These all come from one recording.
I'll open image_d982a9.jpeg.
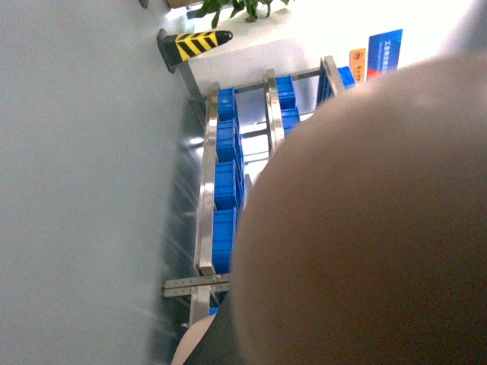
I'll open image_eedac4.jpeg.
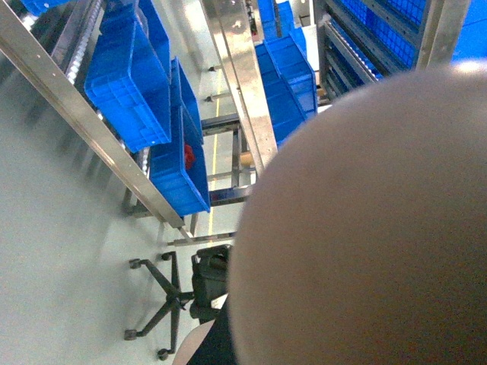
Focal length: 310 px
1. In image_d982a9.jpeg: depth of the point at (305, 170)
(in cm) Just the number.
6.8
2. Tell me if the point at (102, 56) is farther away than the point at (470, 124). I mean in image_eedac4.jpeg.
yes
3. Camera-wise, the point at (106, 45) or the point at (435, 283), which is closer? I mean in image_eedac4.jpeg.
point at (435, 283)
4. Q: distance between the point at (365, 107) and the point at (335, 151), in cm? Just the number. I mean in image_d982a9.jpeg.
1.2
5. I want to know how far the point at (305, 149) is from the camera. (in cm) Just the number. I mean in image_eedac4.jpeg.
7.6
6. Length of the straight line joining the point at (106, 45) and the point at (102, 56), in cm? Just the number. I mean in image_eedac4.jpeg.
7.4
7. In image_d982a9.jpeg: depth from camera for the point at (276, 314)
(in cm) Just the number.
6.6
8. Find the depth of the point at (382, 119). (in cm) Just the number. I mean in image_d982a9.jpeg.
6.4
